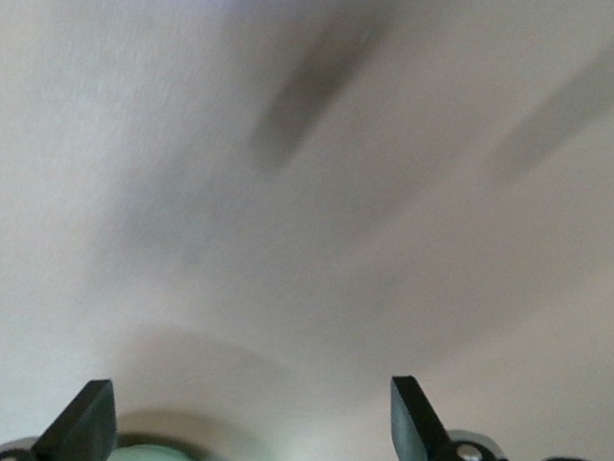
Input: Looking at this photo, is the surface at (424, 440) or the surface at (483, 66) farther from where the picture was taken?
Output: surface at (483, 66)
Input: Not the pixel distance, the real one: how far is the surface at (526, 67) from the surface at (424, 440)? I need it in cm. A rough figure will do. Digits only.
Output: 12
Input: How far from the camera would you say the surface at (108, 140) is? I need it in cm. A rough figure will do. Digits only.
Output: 18
Input: Now find how far the surface at (595, 340) is from the surface at (483, 66). I need it in cm. A rough figure will do. Digits only.
Output: 18
Input: What is the depth value of the surface at (526, 67)? I need it in cm. A rough figure will do. Digits only.
Output: 16
